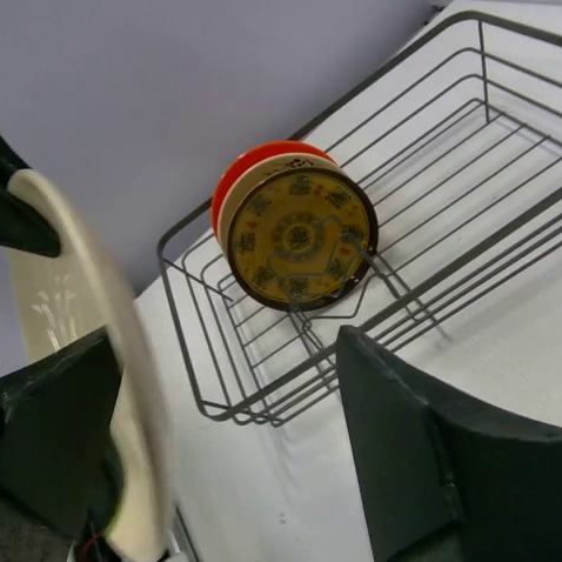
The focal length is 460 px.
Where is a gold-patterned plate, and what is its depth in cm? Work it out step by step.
Position in the image: (302, 227)
Endpoints: (228, 239), (376, 239)
Apparent size = 376 − 228 = 148 px
Actual size ≈ 14.7 cm
Depth = focal length × actual size ÷ apparent size = 460 × 14.7 ÷ 148 = 45.7 cm
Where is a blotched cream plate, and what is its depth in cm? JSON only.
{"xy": [69, 294], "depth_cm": 19.2}
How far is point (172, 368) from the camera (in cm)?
56.0
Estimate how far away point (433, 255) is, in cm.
44.8
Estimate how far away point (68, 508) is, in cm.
10.5
